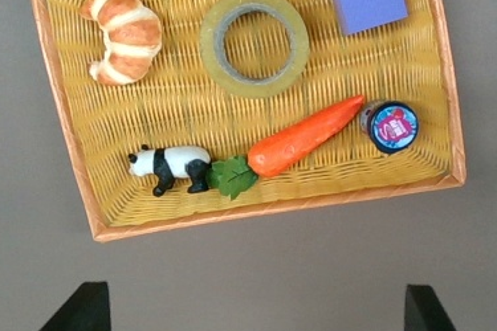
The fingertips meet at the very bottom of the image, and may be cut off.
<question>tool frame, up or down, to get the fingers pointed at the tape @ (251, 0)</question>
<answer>Up.</answer>
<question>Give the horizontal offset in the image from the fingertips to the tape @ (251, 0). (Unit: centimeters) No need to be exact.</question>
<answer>Left: 3 centimeters.</answer>
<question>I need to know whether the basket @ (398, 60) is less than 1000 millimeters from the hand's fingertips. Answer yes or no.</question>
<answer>Yes.</answer>
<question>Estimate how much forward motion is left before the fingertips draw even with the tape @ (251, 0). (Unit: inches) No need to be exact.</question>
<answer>Approximately 14 inches.</answer>
